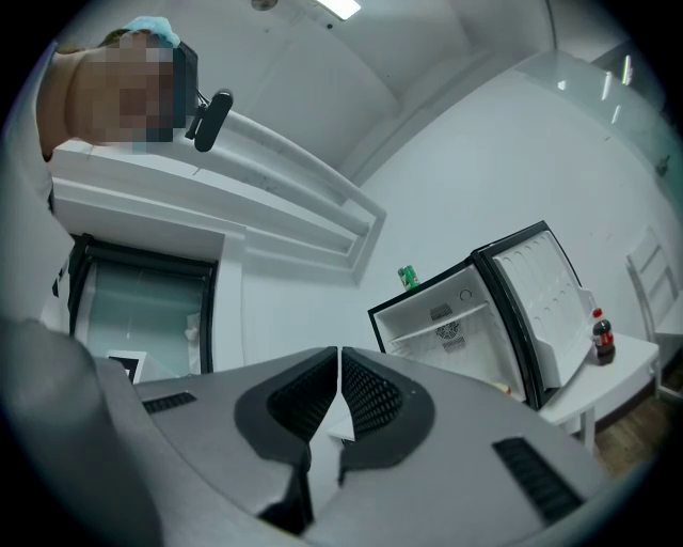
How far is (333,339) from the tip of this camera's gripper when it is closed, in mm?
911

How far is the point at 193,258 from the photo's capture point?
77.1 cm

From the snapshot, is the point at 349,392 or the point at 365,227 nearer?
the point at 349,392

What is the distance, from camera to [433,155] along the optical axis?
41.80 inches

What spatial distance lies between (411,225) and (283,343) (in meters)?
1.141

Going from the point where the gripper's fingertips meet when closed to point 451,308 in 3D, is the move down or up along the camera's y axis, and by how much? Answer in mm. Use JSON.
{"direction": "down", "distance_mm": 100}

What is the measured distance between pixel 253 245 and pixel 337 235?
0.702 m

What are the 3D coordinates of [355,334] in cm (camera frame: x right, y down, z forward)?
(9.4, 44.9, 107.4)

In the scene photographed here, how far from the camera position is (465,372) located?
47.0 cm

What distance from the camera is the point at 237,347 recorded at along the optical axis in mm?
546

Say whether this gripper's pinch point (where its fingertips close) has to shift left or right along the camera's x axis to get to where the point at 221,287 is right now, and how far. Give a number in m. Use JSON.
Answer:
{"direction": "left", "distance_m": 0.532}

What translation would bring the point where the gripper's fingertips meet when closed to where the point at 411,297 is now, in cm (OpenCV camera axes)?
(23.4, 3.6, 39.4)

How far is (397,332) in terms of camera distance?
0.624m

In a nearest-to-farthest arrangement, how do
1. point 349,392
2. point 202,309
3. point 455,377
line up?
point 455,377
point 349,392
point 202,309

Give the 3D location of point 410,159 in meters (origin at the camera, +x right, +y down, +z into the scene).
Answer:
(0.613, -0.999, 1.222)

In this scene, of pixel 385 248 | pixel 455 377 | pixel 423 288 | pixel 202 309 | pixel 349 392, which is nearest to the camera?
pixel 455 377

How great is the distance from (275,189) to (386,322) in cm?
90.0

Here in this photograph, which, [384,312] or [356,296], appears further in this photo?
[356,296]

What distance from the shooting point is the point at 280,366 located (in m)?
0.074

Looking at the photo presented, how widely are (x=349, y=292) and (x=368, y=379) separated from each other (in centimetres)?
121.7

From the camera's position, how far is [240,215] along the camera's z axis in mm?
908

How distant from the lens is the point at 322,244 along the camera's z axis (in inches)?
54.17

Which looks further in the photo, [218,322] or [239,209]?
[239,209]

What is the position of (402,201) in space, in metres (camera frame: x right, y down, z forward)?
(0.497, -0.569, 1.220)

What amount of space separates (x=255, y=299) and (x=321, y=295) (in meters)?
0.439

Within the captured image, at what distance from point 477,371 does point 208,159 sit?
58.40 inches

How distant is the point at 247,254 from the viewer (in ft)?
2.779
